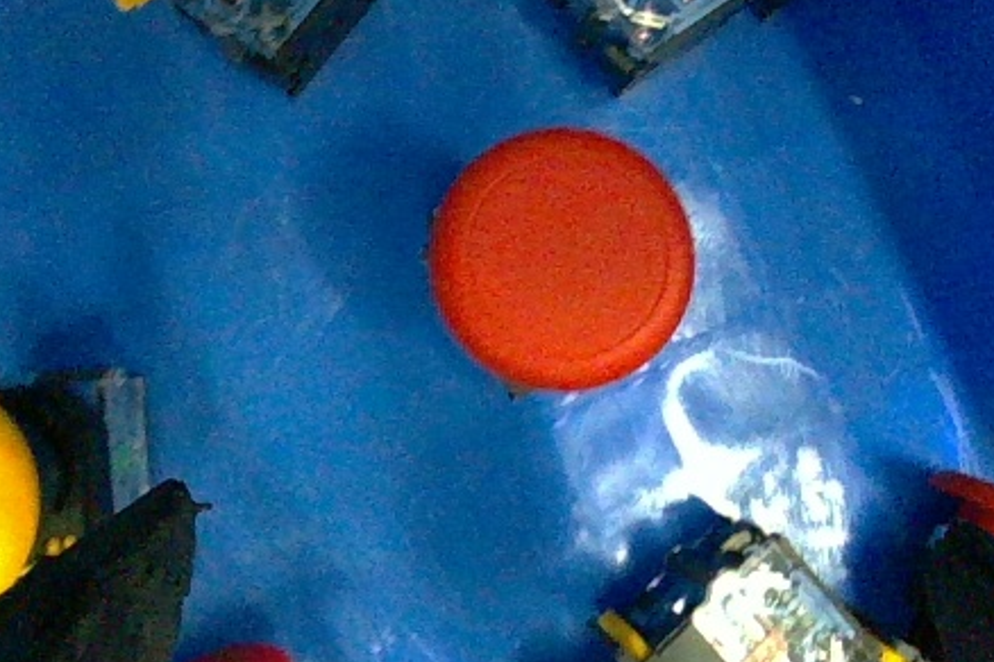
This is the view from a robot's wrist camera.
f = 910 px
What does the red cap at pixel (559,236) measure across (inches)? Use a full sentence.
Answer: A gripper closing on the red cap at pixel (559,236) needs an opening of about 1.4 in.
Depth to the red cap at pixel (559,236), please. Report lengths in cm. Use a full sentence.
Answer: Along the camera's viewing axis, the red cap at pixel (559,236) is 12.1 cm out.
